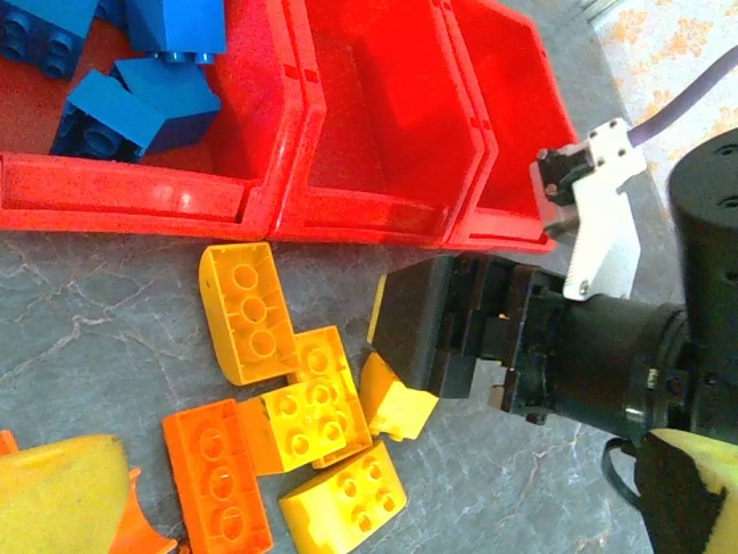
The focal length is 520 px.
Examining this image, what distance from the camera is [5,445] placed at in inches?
6.59

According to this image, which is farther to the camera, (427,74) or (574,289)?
(427,74)

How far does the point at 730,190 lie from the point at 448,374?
4.87 inches

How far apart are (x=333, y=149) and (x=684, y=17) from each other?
634 mm

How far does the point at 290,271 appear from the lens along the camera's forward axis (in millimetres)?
285

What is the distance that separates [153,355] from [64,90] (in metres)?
0.130

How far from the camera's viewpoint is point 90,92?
0.196 m

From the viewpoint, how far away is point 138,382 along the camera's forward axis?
0.720ft

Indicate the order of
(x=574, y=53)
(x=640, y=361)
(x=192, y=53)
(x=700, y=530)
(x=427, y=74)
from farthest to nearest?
(x=574, y=53) → (x=427, y=74) → (x=192, y=53) → (x=640, y=361) → (x=700, y=530)

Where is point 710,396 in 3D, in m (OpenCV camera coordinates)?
(0.113, 0.040, 0.172)

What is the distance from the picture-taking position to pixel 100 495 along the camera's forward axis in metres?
0.090

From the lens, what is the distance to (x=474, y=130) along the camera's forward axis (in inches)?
11.68

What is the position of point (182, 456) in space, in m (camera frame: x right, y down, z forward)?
(-0.072, 0.069, 0.202)

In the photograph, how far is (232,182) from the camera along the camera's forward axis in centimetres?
22.7

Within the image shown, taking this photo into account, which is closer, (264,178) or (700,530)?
(700,530)

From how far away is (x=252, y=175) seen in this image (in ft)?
0.778

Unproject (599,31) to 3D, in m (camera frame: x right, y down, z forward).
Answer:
(0.349, -0.373, 0.774)

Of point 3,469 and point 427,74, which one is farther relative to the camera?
point 427,74

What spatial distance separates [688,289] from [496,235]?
0.209 metres

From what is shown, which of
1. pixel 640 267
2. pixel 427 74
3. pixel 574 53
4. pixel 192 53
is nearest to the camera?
pixel 192 53

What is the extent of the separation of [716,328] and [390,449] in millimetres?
182

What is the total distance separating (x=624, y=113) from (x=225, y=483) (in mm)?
706

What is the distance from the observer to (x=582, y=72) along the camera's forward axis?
2.158ft
